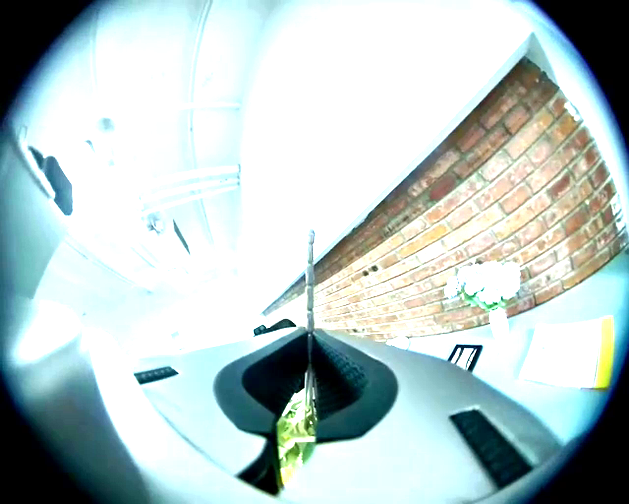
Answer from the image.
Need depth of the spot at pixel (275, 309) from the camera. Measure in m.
2.62 metres

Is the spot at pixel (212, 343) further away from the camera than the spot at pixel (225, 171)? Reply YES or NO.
YES

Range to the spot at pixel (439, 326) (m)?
0.50 metres

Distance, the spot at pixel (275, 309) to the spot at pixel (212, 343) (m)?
2.09 metres

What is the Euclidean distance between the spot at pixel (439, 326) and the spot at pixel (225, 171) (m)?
2.11 metres

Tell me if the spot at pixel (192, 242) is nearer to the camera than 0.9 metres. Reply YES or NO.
NO

